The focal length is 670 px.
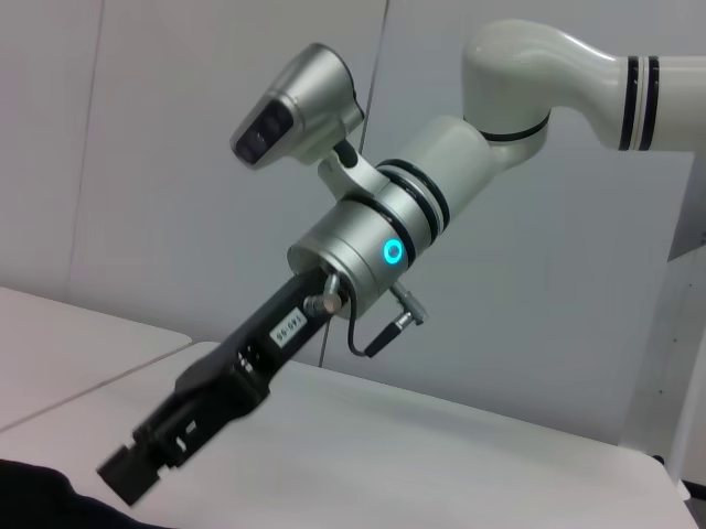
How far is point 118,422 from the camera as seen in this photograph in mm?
596

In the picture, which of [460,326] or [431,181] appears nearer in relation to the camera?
[431,181]

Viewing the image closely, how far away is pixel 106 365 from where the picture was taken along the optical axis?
0.728 meters

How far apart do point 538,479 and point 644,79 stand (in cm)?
38.0

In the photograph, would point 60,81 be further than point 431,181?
Yes

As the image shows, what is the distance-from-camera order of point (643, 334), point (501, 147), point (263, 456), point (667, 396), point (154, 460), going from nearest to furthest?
point (154, 460)
point (501, 147)
point (263, 456)
point (643, 334)
point (667, 396)

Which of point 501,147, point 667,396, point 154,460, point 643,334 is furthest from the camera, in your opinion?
point 667,396

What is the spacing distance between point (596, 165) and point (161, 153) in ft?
1.788

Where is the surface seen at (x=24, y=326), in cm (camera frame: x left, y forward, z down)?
(37.5, 79.3, 6.9)

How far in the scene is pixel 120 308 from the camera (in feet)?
3.046

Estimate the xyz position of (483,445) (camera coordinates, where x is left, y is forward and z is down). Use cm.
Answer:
(-14.3, 69.8, 18.5)

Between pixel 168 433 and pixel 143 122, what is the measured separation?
61.0 cm

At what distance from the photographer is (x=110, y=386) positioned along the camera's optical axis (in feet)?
2.218

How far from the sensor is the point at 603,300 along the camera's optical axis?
791mm

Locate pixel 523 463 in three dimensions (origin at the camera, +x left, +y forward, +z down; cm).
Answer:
(-17.6, 66.9, 19.4)

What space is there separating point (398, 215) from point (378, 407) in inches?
14.72

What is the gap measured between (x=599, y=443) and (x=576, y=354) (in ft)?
0.341

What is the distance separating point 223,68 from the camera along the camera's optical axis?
0.864 metres

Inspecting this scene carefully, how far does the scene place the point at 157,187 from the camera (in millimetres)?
900

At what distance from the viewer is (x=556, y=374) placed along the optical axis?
2.665 ft

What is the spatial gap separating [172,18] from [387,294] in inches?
17.71

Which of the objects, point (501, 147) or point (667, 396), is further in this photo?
point (667, 396)

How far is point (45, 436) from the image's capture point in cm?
54.4
